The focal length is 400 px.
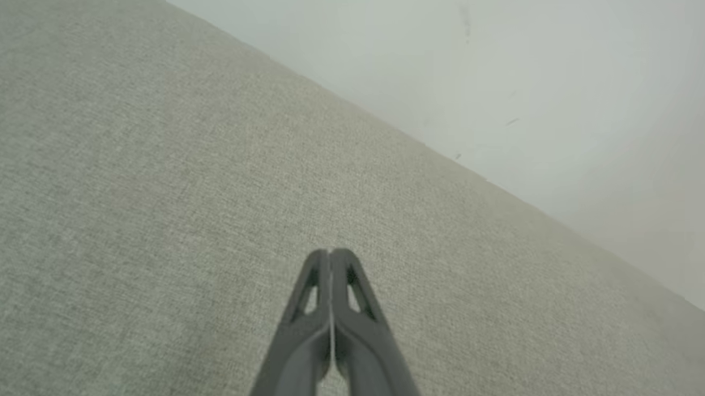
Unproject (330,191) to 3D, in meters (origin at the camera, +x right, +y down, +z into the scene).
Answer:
(-0.014, -0.004, 0.253)

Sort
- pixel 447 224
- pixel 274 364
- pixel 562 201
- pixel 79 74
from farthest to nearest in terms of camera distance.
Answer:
pixel 562 201 > pixel 447 224 > pixel 79 74 > pixel 274 364

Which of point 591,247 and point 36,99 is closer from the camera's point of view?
point 36,99

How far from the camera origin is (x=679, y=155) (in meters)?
0.689

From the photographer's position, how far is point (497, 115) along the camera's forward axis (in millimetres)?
669

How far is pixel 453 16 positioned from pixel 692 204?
0.563 m

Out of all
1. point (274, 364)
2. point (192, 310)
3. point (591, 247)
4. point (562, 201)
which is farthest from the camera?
point (562, 201)

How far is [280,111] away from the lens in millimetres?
297

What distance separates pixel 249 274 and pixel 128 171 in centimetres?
7.9

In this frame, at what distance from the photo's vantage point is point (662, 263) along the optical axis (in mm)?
827

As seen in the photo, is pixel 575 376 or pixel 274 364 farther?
pixel 575 376

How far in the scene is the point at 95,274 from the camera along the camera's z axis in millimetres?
145

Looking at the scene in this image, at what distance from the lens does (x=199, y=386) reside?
137mm

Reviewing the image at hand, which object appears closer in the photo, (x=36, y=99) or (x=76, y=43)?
(x=36, y=99)

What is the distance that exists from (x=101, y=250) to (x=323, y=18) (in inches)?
20.82

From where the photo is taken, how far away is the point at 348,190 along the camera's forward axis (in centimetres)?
26.2

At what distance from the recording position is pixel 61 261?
14.2cm

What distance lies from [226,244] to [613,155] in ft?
2.365

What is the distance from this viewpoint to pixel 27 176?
0.524 ft

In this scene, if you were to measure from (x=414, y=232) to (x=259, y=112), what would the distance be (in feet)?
0.444

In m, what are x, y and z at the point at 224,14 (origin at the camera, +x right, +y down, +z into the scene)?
(-0.190, -0.274, 0.597)

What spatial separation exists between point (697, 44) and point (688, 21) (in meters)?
0.040

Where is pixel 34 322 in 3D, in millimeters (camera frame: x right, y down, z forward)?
(-110, 43, 123)
